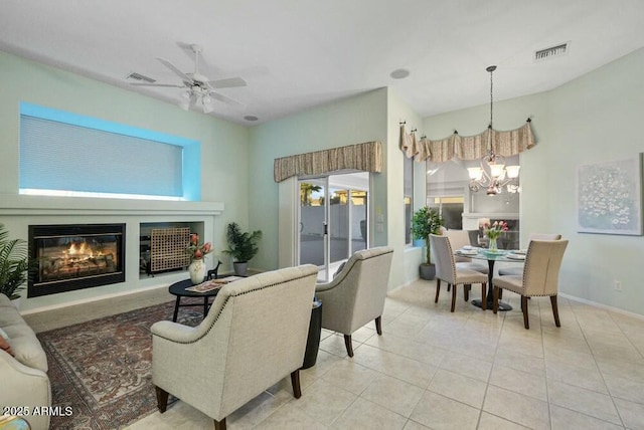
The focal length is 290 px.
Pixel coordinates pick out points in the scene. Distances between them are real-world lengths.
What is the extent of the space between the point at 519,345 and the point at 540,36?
3282 millimetres

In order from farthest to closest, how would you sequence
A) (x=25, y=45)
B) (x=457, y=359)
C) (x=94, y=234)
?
(x=94, y=234) → (x=25, y=45) → (x=457, y=359)

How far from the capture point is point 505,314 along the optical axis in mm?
3594

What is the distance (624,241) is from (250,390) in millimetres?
4774

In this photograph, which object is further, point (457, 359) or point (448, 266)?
point (448, 266)

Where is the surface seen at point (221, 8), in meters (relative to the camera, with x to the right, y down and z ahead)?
(-0.96, -1.98, 2.74)

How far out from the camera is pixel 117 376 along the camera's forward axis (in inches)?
88.3

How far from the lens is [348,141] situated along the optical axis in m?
4.83

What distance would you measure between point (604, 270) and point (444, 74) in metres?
3.44

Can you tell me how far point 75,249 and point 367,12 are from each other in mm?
5001

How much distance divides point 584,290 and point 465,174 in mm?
2561

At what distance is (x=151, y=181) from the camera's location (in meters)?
5.31

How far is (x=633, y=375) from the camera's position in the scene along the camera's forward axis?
2270 mm

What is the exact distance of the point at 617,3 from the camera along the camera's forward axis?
104 inches

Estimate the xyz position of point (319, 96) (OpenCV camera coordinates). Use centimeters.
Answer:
(-4, -199, 479)

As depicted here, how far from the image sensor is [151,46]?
3.35 meters

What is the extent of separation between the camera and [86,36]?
315cm

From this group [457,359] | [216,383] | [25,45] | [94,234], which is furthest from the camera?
[94,234]

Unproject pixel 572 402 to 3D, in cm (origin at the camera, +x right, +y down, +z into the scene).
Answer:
(171, 128, 195)

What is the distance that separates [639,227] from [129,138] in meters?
7.56

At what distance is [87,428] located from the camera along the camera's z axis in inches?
67.1

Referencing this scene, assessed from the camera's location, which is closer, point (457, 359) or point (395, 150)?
point (457, 359)
